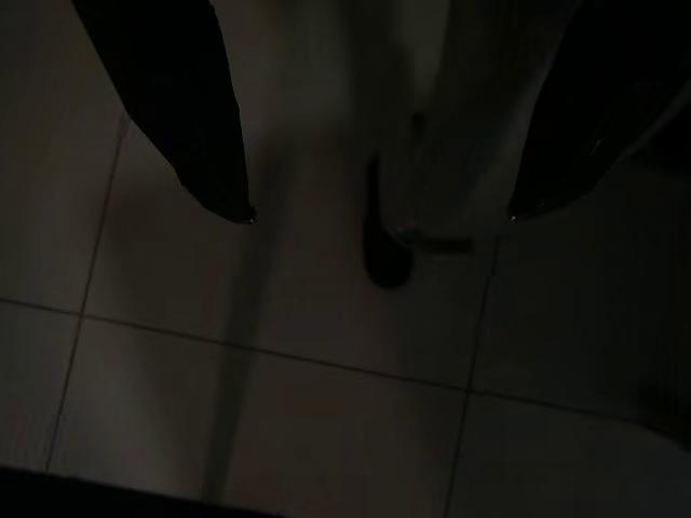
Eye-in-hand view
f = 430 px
Quick one: depth of pixel <228, 294>? Tell me briefly. Answer: Roughly 620 millimetres.
Quick one: depth of pixel <445, 481>? Tell me briefly. Answer: Roughly 619 millimetres.
Quick one: depth of pixel <287, 322>? Tell me briefly. Answer: Roughly 618 millimetres.
Quick one: depth of pixel <289, 362>? Tell me briefly. Answer: Roughly 617 millimetres.
Quick one: depth of pixel <235, 253>? Tell me briefly. Answer: Roughly 621 millimetres.
Quick one: depth of pixel <78, 406>? Tell me briefly. Answer: Roughly 617 millimetres.
Say the depth of pixel <484, 414>. Tell me briefly. Answer: 619 millimetres or so.
